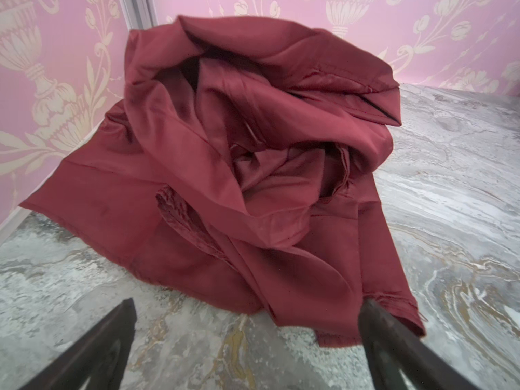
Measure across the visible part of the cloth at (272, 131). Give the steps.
True size ≈ 16.4 cm
Endpoints: (210, 303), (310, 29)
Apparent size = sqrt((310 - 210)^2 + (303 - 29)^2) = 292 px
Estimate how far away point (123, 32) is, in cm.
37.4
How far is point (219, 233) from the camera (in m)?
0.170
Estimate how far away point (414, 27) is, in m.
0.337
